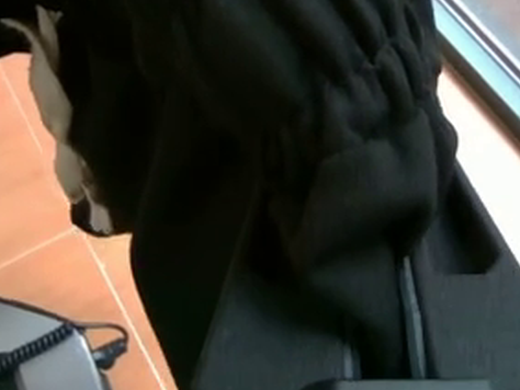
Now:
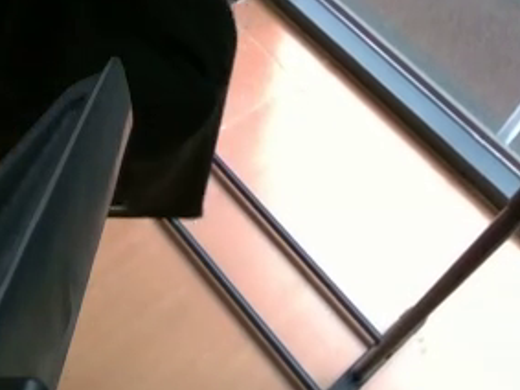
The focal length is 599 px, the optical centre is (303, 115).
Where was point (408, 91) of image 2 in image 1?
[484, 73]
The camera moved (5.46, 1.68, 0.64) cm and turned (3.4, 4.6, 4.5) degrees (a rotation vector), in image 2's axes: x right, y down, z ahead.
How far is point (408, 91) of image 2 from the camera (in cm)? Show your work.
In image 1: (484, 73)
Lens distortion: small
Without the rotation = (484, 73) rotated by (-3.4, -4.6, -4.5) degrees = (430, 97)
Parallax in x = 430 − 408 = 22 px
Pixels from centre = 430 − 303 = 127 px
Depth = (focal length × move right − pixels from centre × move ahead) / parallax = (599 × 5.46 − 127 × 0.64) / 22 = (3270.54 − 81.28) / 22 = 3189.26 / 22 = 145.0 cm
